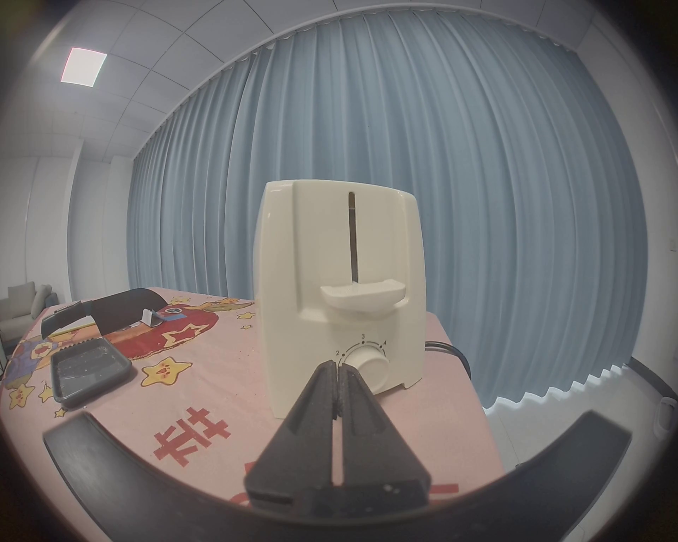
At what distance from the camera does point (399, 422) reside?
3.95 inches

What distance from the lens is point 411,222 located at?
0.13 meters

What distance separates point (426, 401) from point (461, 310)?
0.81 meters

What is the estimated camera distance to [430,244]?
2.551 ft

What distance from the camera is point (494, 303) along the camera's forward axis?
2.255 ft

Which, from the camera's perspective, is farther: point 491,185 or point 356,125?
point 356,125

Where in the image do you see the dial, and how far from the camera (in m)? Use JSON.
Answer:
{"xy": [366, 365], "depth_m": 0.103}

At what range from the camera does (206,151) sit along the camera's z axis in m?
1.15

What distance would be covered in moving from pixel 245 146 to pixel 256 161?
8.04 inches

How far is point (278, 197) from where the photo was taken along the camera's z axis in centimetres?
9.9

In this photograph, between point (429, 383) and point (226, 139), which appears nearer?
point (429, 383)

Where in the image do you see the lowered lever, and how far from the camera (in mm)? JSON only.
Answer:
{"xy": [362, 293], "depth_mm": 96}

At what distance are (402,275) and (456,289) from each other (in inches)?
31.67

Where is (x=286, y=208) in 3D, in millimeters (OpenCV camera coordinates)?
(-30, -36, 100)

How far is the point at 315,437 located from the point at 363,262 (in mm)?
94

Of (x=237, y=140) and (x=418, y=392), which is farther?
(x=237, y=140)

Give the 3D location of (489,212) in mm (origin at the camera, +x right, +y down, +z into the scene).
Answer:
(678, -260, 656)

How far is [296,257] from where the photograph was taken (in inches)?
4.04

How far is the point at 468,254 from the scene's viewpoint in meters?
0.71
